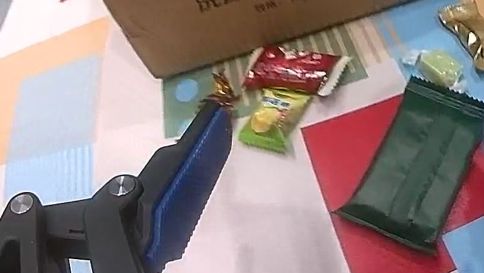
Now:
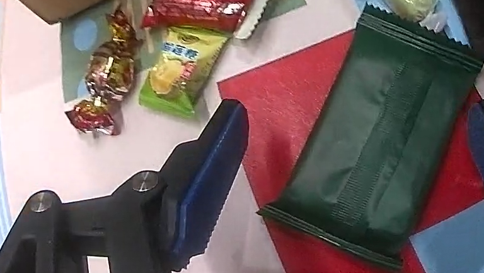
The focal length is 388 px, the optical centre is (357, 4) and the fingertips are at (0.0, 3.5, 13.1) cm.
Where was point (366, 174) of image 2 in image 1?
[411, 187]
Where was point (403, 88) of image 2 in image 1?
[437, 131]
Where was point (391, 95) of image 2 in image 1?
[429, 135]
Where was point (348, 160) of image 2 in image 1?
[398, 178]
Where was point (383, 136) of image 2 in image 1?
[423, 163]
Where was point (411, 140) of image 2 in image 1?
[443, 165]
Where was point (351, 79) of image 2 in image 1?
[401, 125]
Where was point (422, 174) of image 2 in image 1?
[451, 187]
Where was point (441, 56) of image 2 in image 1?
[463, 110]
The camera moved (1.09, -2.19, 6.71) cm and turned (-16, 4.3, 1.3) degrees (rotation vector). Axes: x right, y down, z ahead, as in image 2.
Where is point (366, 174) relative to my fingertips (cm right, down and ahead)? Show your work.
Same point in image 1: (411, 187)
Lens distortion: significant, but it mostly cancels in the depth
Corrected for the turn = (411, 187) rotated by (16, -4.3, -1.3) degrees = (381, 66)
Disparity in y = 66 - 174 = -108 px
Pixels from centre = 66 - 4 = 62 px
Depth = (focal length · move down - pixels from centre · move ahead) / disparity = (388 · (-2.19) - 62 · 6.71) / (-108) = (-849.72 - 416.02) / (-108) = -1265.74 / (-108) = 11.7 cm
Right of the camera ≈ 0.3 cm
Down from the camera ≈ 5.5 cm
From the fingertips = (right, down, depth) - fingertips = (0.3, 5.5, 11.7) - (0.0, 3.5, 13.1) = (0.3, 2.0, -1.4) cm
Would the fingertips close on that exact spot? maybe
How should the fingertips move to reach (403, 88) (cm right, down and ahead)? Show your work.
Same point in image 1: (437, 131)
Lens distortion: too large to triangulate
Depth ≈ 13.9 cm
Right of the camera = (x - centre x) · depth / focal length = (403 - 357) · 13.9 / 388 = 1.6 cm
Down from the camera = (y - centre y) · depth / focal length = (88 - 4) · 13.9 / 388 = 3.0 cm
From the fingertips = (right, down, depth) - fingertips = (1.6, 3.0, 13.9) - (0.0, 3.5, 13.1) = (1.6, -0.5, 0.8) cm
Would the fingertips close on that exact spot? maybe
